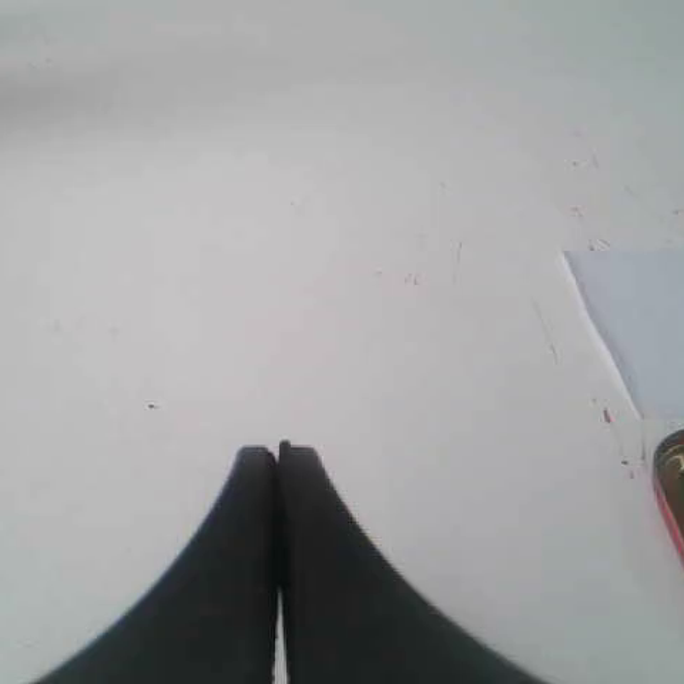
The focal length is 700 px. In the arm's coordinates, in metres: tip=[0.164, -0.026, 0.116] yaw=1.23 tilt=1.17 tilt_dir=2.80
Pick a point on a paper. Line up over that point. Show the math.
Paper: at (661, 325)
Spot straight below the gripper: below the image
Gap right in the image ≈ 0.178 m
Gap up in the image ≈ 0.161 m
Image right, in the arm's axes = (cos(yaw), sin(yaw)) = (cos(1.23), sin(1.23)) = (0.334, 0.942)
Image up, in the arm's axes = (-sin(yaw), cos(yaw)) = (-0.942, 0.334)
Move = gap right * image right + gap up * image up = 0.178 * (0.334, 0.942) + 0.161 * (-0.942, 0.334) = (-0.092, 0.221) m
New position = tip + move = (0.164, -0.026) + (-0.092, 0.221) = (0.072, 0.195) m
Distance to move = sqrt((-0.092)^2 + 0.221^2) = 0.239 m
Lined up before the move (within 0.02 m)? 0.239 >= 0.02, so no
